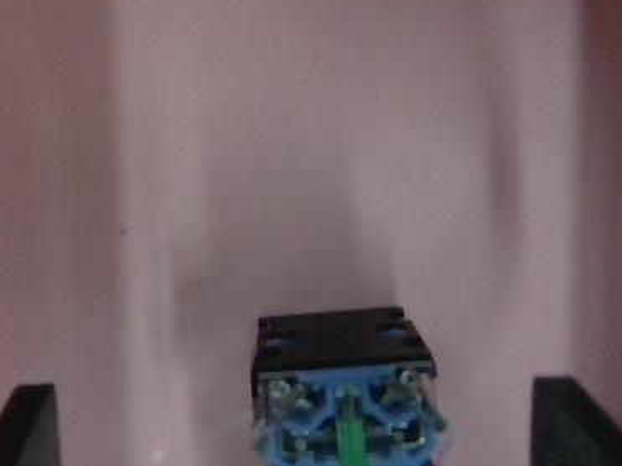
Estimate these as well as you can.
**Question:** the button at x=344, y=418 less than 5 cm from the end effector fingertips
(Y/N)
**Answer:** Y

